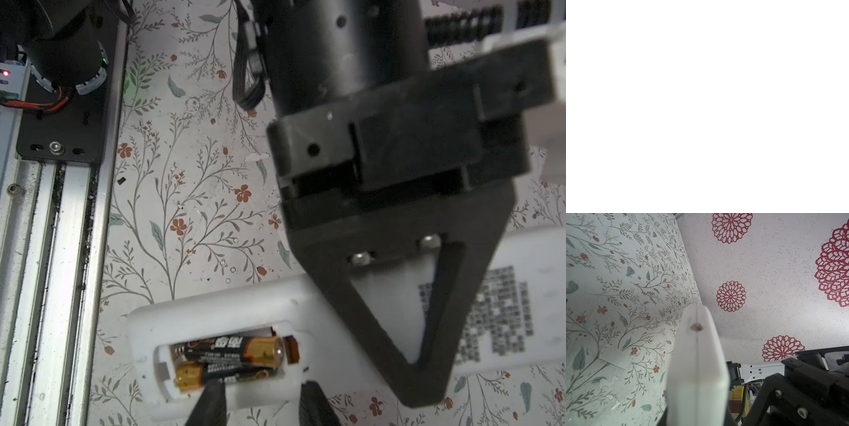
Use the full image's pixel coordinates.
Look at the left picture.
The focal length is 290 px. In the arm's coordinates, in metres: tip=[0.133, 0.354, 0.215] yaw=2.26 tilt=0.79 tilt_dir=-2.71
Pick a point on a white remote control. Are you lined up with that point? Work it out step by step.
White remote control: at (210, 309)
Going straight down, the gripper lands at: (244, 382)
Error right in the picture ≈ -0.015 m
Error up in the picture ≈ 0.027 m
Picture right, in the arm's axes = (cos(yaw), sin(yaw)) = (cos(2.26), sin(2.26)) = (-0.636, 0.772)
Picture up, in the arm's axes = (-sin(yaw), cos(yaw)) = (-0.772, -0.636)
Move = error right × picture right + error up × picture up = -0.015 × (-0.636, 0.772) + 0.027 × (-0.772, -0.636) = (-0.011, -0.029) m
New position = tip + move = (0.133, 0.354) + (-0.011, -0.029) = (0.122, 0.325) m
Length of the move = √((-0.011)² + (-0.029)²) = 0.031 m
Lined up (within 0.02 m)? 0.031 ≥ 0.02, so no
